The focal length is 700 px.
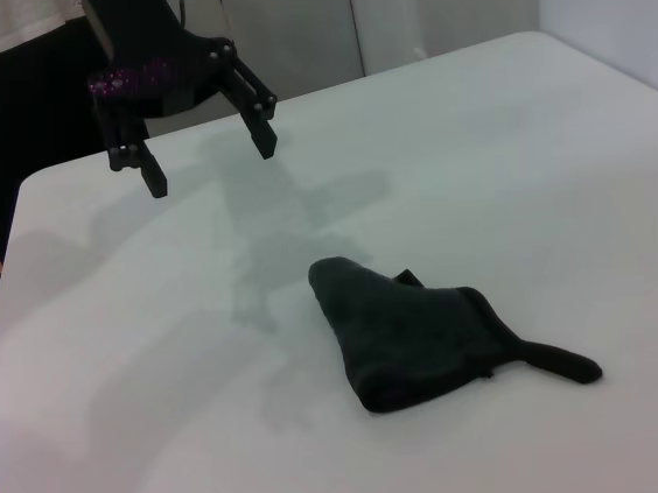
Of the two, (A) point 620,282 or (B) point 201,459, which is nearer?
(B) point 201,459

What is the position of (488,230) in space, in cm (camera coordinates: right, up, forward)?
(11.5, 1.2, 50.7)

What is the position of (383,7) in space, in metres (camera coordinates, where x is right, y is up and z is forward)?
(0.124, 0.548, 1.614)

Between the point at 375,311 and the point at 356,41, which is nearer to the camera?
the point at 375,311

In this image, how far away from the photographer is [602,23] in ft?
2.215

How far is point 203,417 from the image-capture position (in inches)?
16.23

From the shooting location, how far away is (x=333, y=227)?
0.546 meters

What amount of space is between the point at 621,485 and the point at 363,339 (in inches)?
5.97

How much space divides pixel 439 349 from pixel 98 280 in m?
0.279

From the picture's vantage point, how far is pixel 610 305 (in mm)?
424

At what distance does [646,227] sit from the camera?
47.8 cm

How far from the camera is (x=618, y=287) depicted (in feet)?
1.431

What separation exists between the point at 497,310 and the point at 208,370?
7.22 inches

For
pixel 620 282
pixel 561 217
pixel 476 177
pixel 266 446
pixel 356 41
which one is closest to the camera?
pixel 266 446

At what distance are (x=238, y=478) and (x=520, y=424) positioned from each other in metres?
0.149

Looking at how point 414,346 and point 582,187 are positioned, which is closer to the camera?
point 414,346

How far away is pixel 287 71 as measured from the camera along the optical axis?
183.0 cm

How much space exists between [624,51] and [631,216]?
0.240 m

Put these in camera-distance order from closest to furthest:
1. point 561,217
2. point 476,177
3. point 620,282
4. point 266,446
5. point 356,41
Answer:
point 266,446
point 620,282
point 561,217
point 476,177
point 356,41

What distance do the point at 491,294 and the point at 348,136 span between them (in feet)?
0.871

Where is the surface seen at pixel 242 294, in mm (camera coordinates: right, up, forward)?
(-61, -34, 498)

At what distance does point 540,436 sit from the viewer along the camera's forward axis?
0.360 m

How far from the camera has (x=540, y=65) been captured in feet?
2.346
